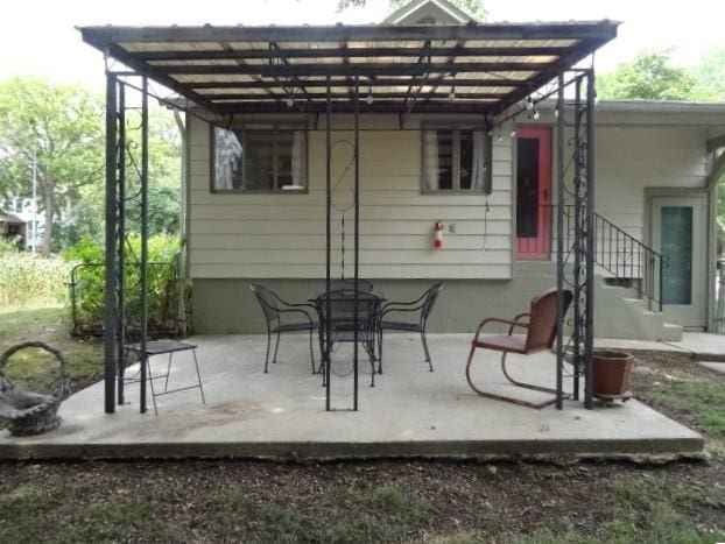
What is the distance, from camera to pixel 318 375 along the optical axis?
4.59m

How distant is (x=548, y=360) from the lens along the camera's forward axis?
5355mm

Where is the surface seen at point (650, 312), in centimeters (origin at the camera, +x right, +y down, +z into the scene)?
(364, 51, 680)

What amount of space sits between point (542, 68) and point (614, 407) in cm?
275

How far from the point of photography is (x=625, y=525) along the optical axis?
2.38 metres

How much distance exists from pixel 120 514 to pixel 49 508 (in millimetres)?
355

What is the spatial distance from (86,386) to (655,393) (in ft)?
15.3

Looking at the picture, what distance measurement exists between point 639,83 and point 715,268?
31.8 ft

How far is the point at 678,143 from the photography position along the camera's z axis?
24.5 ft

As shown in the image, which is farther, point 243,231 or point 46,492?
point 243,231

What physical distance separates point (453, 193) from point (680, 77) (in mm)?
12312

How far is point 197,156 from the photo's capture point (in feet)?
21.7

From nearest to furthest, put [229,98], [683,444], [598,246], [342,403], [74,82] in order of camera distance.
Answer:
[683,444], [342,403], [229,98], [598,246], [74,82]

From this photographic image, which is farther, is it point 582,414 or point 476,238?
point 476,238

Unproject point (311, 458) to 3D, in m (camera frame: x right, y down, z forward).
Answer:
(-0.28, 1.02, 2.96)

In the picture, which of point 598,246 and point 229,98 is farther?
point 598,246

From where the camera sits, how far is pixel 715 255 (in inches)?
296

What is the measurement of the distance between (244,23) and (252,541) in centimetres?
288

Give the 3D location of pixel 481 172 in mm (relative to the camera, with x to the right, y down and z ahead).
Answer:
(1507, -1249, 6801)

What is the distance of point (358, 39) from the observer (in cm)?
332

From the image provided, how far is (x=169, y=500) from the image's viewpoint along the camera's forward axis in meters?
2.57

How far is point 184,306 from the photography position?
6.65m

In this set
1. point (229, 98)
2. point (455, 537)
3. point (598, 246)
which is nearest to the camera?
point (455, 537)
